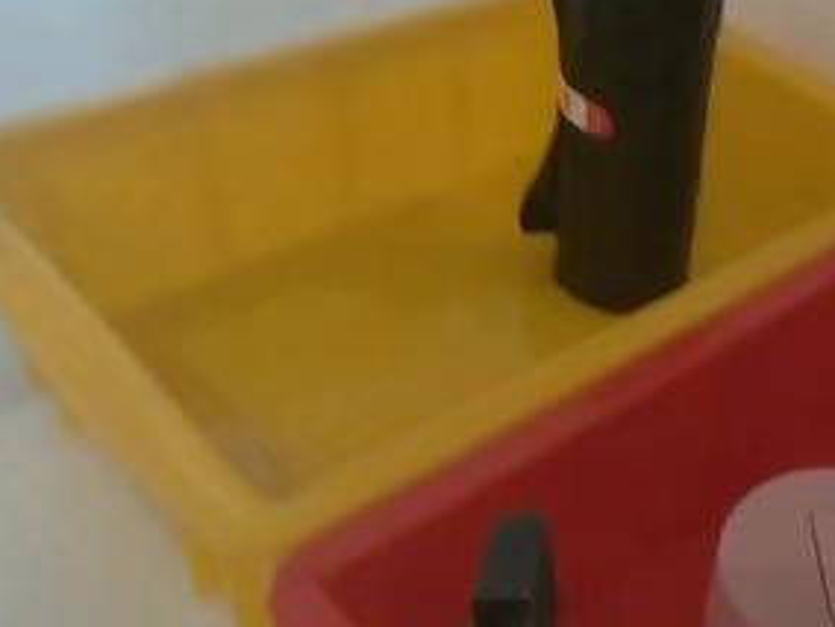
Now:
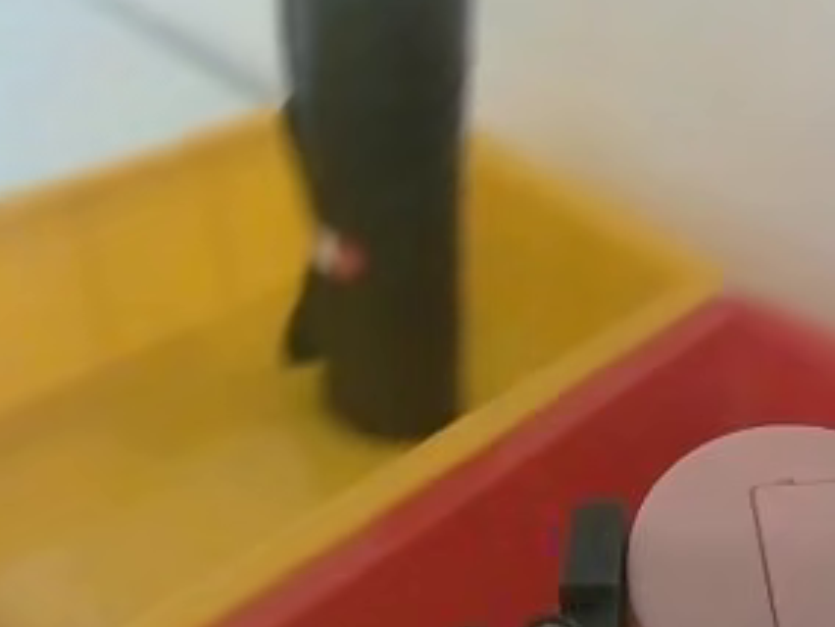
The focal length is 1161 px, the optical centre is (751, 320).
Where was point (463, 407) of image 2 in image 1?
[684, 281]
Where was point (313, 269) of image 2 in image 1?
[561, 133]
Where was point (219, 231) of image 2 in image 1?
[456, 102]
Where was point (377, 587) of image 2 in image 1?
[644, 419]
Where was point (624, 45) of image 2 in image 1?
out of view
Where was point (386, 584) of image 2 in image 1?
[651, 417]
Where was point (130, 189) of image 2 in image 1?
[384, 53]
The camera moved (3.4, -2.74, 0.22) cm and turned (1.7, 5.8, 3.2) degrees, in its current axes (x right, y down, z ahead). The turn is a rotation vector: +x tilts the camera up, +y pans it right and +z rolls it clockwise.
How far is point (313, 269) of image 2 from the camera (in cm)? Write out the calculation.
In image 1: (561, 133)
Lens distortion: small
Without the rotation = (561, 133) rotated by (-1.7, -5.8, -3.2) degrees = (430, 179)
Parallax in x = 430 - 313 = 117 px
Pixels from centre = 430 - 751 = -321 px
Depth = (focal length * move right - pixels from centre * move ahead) / parallax = (1161 * 3.4 - (-321) * 0.22) / 117 = (3947.4 - (-70.62)) / 117 = 4018.02 / 117 = 34.3 cm
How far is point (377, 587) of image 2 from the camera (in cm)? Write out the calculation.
In image 1: (644, 419)
Lens distortion: small
Without the rotation = (644, 419) rotated by (-1.7, -5.8, -3.2) degrees = (530, 465)
Parallax in x = 530 - 377 = 153 px
Pixels from centre = 530 - 751 = -221 px
Depth = (focal length * move right - pixels from centre * move ahead) / parallax = (1161 * 3.4 - (-221) * 0.22) / 153 = (3947.4 - (-48.62)) / 153 = 3996.02 / 153 = 26.1 cm
